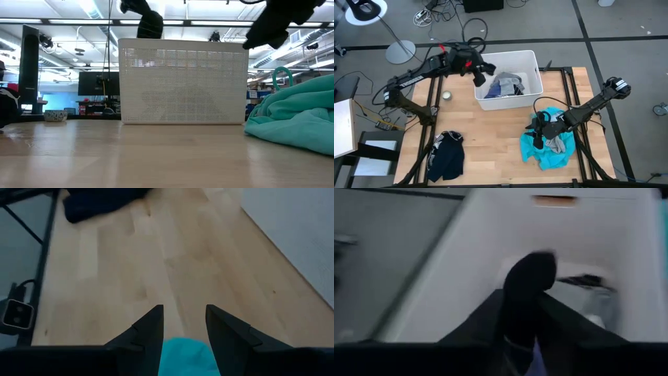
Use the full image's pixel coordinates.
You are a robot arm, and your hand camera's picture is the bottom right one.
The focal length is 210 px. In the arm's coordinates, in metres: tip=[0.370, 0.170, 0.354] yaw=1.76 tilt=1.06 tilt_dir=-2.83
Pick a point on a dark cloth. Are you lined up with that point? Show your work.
Dark cloth: at (527, 296)
Going straight down, the gripper lands at: (521, 299)
Error right in the image ~ 0.004 m
Error up in the image ~ -0.006 m
Image right, in the arm's axes = (cos(yaw), sin(yaw)) = (cos(1.76), sin(1.76)) = (-0.188, 0.982)
Image up, in the arm's axes = (-sin(yaw), cos(yaw)) = (-0.982, -0.188)
Move = error right * image right + error up * image up = 0.004 * (-0.188, 0.982) + (-0.006) * (-0.982, -0.188) = (0.005, 0.005) m
New position = tip + move = (0.370, 0.170) + (0.005, 0.005) = (0.375, 0.175) m
Distance to move = sqrt(0.005**2 + 0.005**2) = 0.007 m
Lined up (within 0.02 m)? 0.007 < 0.02, so yes
